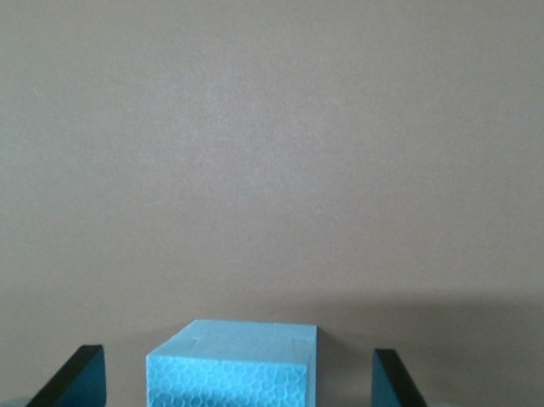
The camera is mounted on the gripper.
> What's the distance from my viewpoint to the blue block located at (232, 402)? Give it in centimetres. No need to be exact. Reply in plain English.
16 cm from the camera.
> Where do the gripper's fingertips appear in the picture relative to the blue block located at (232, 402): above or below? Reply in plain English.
In the picture, the gripper's fingertips are above the blue block located at (232, 402).
